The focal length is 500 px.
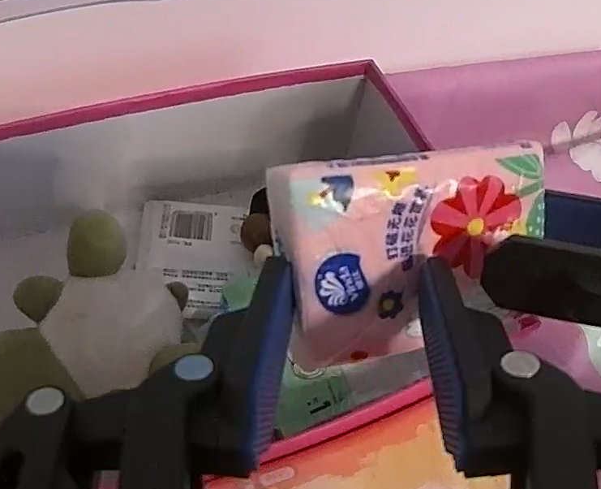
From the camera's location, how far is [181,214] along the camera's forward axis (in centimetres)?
29.6

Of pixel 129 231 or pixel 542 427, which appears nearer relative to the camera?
pixel 542 427

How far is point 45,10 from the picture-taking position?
220 millimetres

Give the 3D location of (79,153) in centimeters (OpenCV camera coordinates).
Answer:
(-12.0, -4.4, 24.8)

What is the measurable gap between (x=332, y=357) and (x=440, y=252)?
0.038 meters

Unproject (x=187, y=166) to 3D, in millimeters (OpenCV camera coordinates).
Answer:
(-67, -44, 287)

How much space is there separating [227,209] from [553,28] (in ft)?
0.997

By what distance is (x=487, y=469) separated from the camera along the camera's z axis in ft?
0.230

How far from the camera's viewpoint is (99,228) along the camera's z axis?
203 millimetres

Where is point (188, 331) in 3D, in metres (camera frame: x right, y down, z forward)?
(-0.055, 0.043, 0.239)

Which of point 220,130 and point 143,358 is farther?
point 220,130

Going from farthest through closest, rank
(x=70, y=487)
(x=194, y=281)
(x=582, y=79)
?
(x=582, y=79) → (x=194, y=281) → (x=70, y=487)

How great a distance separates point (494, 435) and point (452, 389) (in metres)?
0.012

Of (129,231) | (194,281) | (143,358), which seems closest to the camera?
(143,358)

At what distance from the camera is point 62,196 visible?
26.9 cm

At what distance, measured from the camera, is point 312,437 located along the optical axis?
0.170 meters

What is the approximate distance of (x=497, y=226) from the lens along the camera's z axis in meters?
0.125

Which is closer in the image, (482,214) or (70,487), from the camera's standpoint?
(70,487)

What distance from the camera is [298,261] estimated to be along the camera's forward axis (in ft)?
0.384

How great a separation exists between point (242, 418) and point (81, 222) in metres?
0.153

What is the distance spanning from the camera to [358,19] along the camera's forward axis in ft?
0.962

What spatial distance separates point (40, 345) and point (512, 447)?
178 millimetres

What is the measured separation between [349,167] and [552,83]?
0.353 metres
